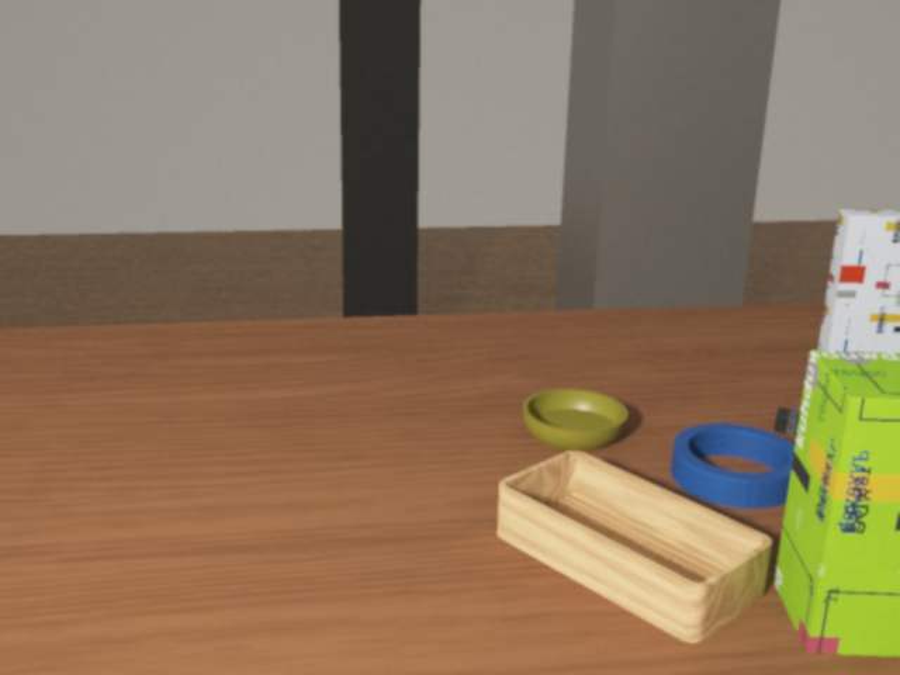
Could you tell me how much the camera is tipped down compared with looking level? 20°
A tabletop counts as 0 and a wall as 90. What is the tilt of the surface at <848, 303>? 90°
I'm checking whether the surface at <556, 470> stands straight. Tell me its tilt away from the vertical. 0°
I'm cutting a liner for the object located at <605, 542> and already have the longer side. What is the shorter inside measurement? 8 centimetres
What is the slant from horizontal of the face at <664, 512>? 90°
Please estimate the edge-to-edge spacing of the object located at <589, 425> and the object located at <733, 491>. 5 centimetres
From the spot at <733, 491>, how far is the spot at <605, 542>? 16 centimetres
